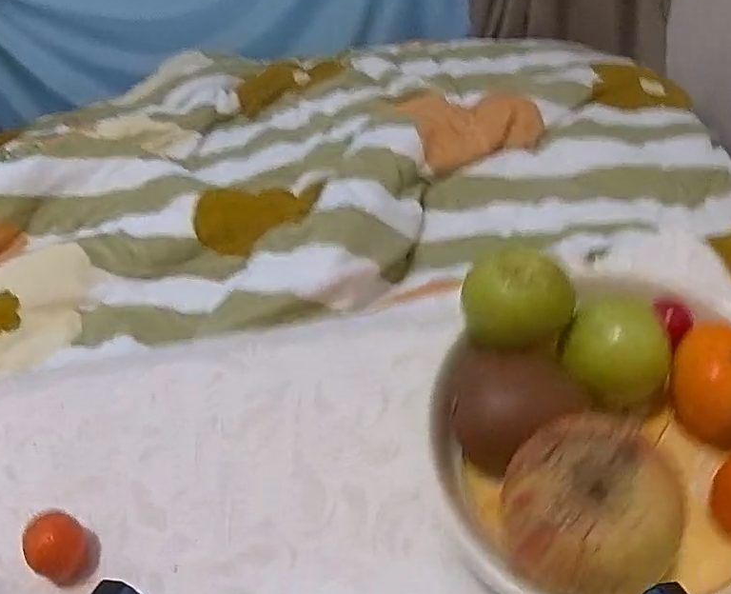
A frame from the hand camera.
the spot at (609, 523) z-depth	17.1 centimetres
the spot at (506, 28) depth from viewpoint	124.4 centimetres
distance the spot at (609, 523) to the spot at (405, 90)	87.6 centimetres
dist the spot at (482, 412) to the spot at (589, 546)	8.4 centimetres
distance from camera to the spot at (205, 47)	137.3 centimetres
farther target (the spot at (405, 90), the spot at (589, 546))	the spot at (405, 90)
3D dist the spot at (205, 47) to the spot at (506, 28)	73.1 centimetres
